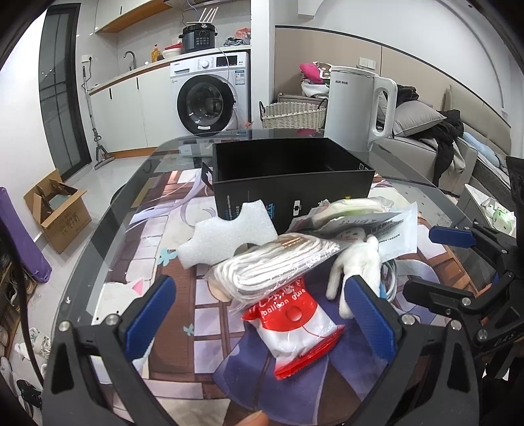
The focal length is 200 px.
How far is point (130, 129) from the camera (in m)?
1.537
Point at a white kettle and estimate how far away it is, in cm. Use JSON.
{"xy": [355, 89], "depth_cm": 37.4}
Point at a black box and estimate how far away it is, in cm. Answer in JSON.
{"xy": [290, 178], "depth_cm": 18.1}
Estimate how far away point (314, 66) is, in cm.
128.3
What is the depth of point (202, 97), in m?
1.324
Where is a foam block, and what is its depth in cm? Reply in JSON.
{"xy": [217, 237], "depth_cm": 17.1}
